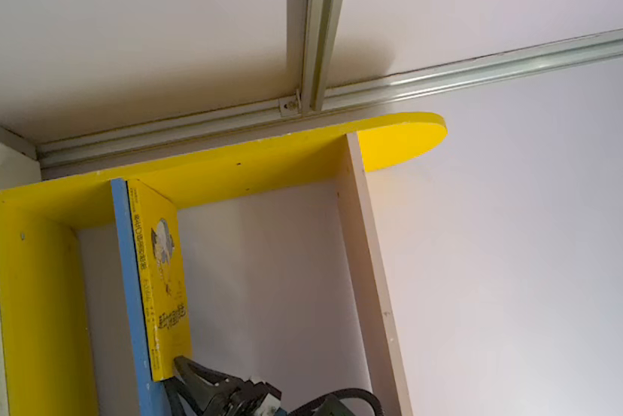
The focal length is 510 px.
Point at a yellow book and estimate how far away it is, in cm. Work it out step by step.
Pixel: (153, 213)
Endpoints: (150, 189), (174, 373)
Size in pixels = √((174 − 150)² + (373 − 189)²) = 186 px
Actual size ≈ 20.7 cm
Depth = focal length × actual size / size in pixels = 510 × 20.7 / 186 = 56.8 cm
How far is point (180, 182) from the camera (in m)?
0.644
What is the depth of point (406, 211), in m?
0.761
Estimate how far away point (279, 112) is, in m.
0.752
